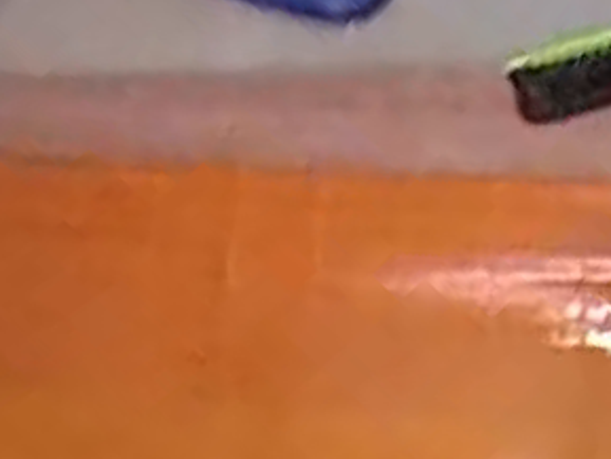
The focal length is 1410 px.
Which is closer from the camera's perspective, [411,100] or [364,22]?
[411,100]

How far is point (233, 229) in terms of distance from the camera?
3.124 ft

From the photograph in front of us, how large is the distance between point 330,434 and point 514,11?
371mm

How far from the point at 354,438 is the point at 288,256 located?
0.13 meters

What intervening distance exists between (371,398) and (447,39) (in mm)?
314

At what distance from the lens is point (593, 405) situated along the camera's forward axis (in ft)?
2.90

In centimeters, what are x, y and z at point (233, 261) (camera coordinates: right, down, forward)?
(-4.6, 2.1, 95.0)

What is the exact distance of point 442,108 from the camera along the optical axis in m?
0.94

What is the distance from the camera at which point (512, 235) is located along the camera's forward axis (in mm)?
923

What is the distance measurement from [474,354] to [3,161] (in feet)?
1.11

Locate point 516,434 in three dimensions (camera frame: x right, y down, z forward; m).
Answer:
(0.133, 0.131, 0.891)

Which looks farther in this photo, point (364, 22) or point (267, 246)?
point (364, 22)

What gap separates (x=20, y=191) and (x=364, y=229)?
228 mm

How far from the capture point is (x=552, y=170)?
916mm

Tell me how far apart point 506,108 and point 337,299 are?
16.8 cm

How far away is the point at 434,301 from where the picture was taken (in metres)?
0.93

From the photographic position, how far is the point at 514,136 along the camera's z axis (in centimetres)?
92.2

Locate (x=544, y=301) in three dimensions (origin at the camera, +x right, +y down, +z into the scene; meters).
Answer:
(0.154, 0.047, 0.911)

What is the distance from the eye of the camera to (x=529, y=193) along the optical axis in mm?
922

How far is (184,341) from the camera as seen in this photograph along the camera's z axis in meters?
0.94

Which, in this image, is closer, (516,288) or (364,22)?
(516,288)
